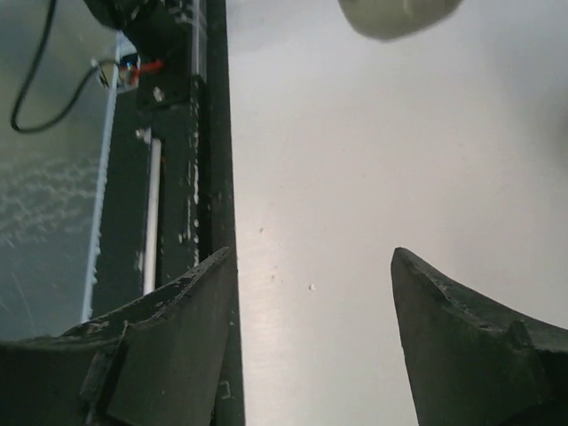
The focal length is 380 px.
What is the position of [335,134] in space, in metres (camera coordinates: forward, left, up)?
(0.399, -0.054, 0.082)

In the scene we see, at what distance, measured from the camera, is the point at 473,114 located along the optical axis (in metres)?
0.358

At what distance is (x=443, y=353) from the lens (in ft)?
0.289

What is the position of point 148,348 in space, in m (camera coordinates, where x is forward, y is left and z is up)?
(0.073, 0.025, -0.025)

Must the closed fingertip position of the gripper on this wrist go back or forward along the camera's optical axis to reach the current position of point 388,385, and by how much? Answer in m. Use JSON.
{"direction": "forward", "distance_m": 0.145}

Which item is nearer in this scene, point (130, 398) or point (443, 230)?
point (130, 398)

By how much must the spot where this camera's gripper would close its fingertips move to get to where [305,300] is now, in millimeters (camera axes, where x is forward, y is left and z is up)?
(193, -8, -61)

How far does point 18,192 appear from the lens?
1.663 feet

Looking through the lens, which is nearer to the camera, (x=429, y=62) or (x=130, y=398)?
(x=130, y=398)

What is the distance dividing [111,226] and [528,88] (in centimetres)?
45.6

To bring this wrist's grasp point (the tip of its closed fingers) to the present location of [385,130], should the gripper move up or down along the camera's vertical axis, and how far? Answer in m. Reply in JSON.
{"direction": "up", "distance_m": 0.101}

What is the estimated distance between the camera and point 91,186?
0.471 m

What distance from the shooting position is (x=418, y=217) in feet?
1.105

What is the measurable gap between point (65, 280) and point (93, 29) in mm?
392

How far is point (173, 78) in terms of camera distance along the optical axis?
49.2cm

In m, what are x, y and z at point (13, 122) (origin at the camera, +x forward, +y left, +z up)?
(0.567, 0.376, 0.126)

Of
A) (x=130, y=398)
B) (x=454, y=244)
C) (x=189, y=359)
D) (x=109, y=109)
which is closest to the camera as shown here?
(x=130, y=398)

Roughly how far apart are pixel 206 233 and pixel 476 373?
0.356 metres

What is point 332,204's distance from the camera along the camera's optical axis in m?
0.369

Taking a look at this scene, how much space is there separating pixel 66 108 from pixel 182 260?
0.309 meters

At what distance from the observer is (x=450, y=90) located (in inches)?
14.78

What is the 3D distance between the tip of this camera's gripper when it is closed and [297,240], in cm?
21.8

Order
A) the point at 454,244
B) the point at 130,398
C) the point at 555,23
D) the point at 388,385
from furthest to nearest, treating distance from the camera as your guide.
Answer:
1. the point at 555,23
2. the point at 454,244
3. the point at 388,385
4. the point at 130,398

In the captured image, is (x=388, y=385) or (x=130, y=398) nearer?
(x=130, y=398)

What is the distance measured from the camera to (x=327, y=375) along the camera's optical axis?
0.312 metres

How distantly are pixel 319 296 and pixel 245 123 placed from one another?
218 millimetres

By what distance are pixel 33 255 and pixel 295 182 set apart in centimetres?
31.3
